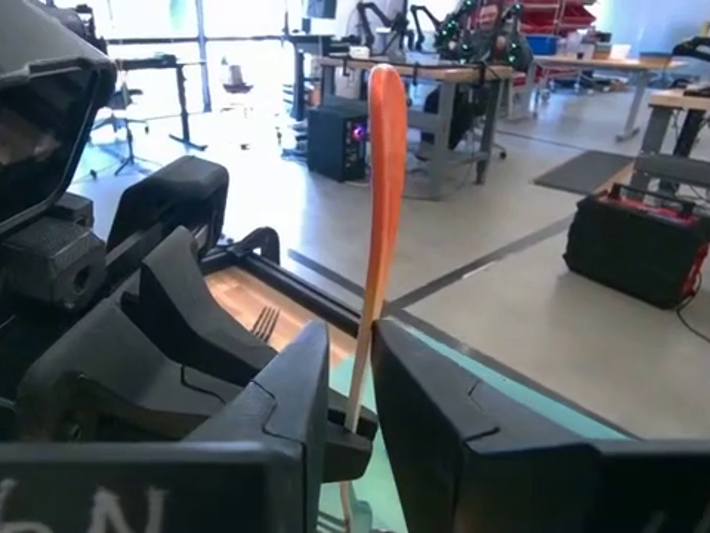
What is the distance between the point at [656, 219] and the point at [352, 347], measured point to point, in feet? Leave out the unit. 6.9
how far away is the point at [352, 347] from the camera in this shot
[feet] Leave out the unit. 1.6
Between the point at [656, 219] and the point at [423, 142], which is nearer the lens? point at [656, 219]
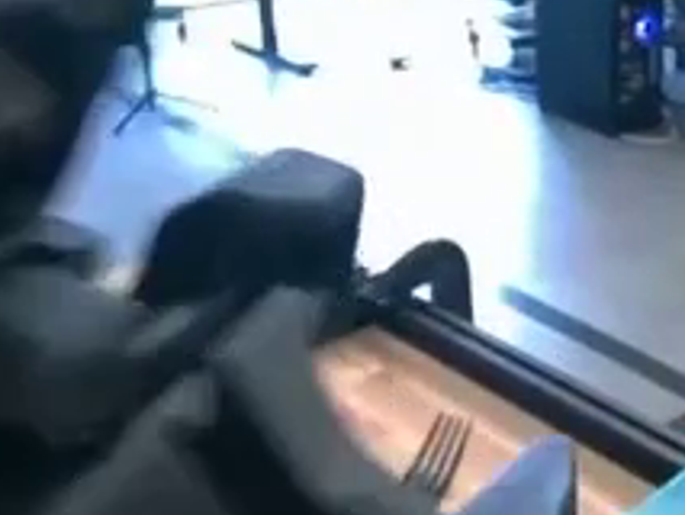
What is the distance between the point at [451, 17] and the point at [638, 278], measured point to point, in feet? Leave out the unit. 7.6
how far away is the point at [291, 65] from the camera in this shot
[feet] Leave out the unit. 15.0
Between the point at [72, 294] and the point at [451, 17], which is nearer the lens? point at [72, 294]
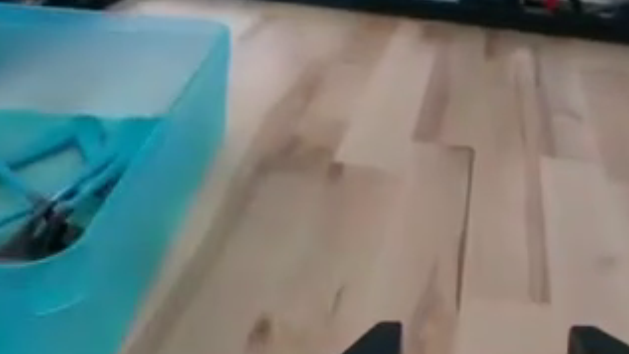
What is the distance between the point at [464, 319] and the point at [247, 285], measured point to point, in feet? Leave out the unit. 0.3
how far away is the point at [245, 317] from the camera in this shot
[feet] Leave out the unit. 0.9
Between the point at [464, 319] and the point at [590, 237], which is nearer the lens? point at [464, 319]
